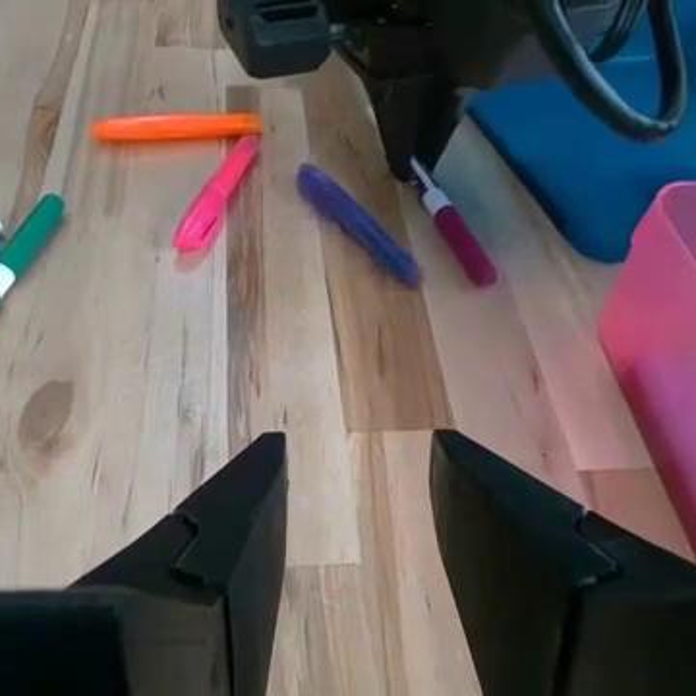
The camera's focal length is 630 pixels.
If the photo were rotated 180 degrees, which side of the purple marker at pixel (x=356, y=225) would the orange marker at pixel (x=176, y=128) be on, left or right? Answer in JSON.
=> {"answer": "right"}
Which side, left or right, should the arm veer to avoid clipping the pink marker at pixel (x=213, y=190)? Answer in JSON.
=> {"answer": "right"}
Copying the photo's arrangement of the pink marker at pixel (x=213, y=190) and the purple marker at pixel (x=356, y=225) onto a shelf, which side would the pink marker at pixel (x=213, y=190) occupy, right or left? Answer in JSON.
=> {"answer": "left"}
